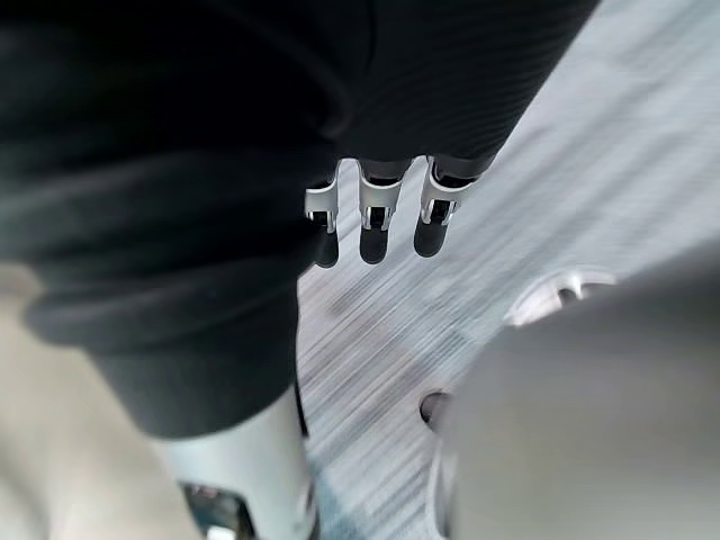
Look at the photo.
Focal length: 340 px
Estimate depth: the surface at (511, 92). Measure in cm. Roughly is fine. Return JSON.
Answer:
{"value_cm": 7}
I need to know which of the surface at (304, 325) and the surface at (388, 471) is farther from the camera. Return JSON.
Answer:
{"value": "surface at (304, 325)"}
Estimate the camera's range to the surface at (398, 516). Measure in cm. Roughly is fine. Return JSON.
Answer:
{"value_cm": 53}
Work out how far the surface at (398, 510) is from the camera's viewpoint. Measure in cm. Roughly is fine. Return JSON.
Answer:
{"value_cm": 54}
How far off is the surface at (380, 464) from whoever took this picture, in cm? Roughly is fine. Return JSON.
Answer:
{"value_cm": 56}
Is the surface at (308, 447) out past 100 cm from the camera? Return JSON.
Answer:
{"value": false}
